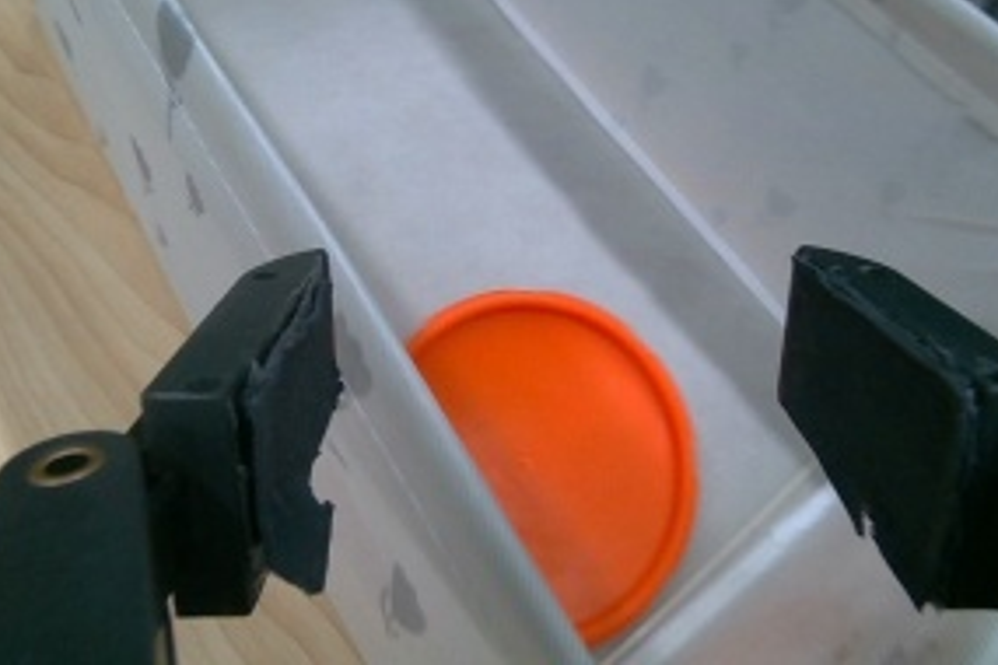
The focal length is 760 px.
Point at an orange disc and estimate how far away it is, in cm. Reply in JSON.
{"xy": [562, 446], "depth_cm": 34.1}
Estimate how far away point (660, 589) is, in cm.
31.5
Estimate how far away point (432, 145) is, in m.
0.433
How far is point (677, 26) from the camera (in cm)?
40.8
